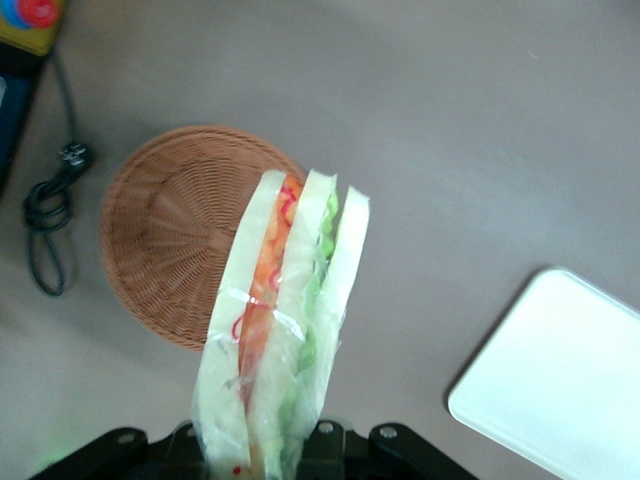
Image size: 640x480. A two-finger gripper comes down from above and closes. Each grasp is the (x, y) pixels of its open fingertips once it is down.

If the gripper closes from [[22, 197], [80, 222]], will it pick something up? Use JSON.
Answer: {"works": true}

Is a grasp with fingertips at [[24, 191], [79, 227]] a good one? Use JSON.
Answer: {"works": true}

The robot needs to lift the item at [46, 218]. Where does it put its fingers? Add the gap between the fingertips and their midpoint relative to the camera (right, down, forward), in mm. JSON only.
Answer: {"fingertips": [[38, 173], [79, 194]], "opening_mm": 61, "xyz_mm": [-364, -84, 532]}

